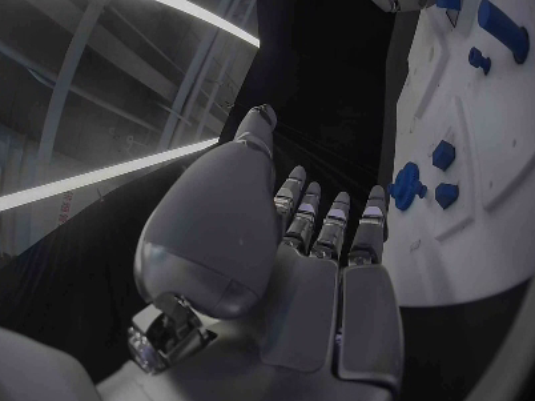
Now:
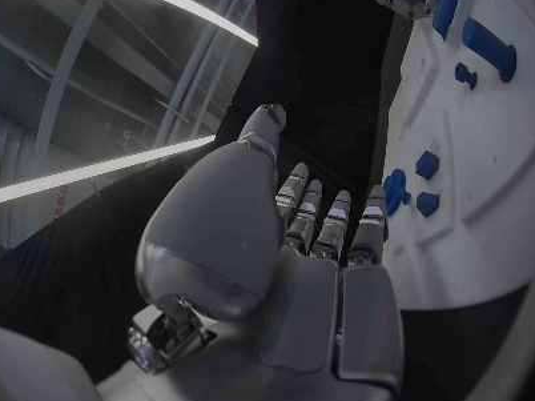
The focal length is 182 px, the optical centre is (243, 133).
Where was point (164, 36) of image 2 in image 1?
[165, 40]
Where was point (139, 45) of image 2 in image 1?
[140, 50]
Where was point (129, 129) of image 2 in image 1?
[133, 134]
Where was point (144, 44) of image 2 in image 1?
[145, 49]
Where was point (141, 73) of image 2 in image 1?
[143, 78]
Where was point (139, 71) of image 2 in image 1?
[141, 75]
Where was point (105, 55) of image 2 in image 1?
[107, 60]
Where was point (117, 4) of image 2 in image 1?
[118, 9]
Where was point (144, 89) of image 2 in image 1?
[146, 94]
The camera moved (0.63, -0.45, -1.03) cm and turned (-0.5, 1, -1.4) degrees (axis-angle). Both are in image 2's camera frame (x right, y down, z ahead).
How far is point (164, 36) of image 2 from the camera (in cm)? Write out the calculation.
Same point in image 1: (165, 40)
Lens distortion: too large to triangulate
Depth ≈ 224.3 cm
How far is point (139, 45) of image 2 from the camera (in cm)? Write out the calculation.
Same point in image 1: (140, 50)
Lens distortion: too large to triangulate
Depth ≈ 202.6 cm
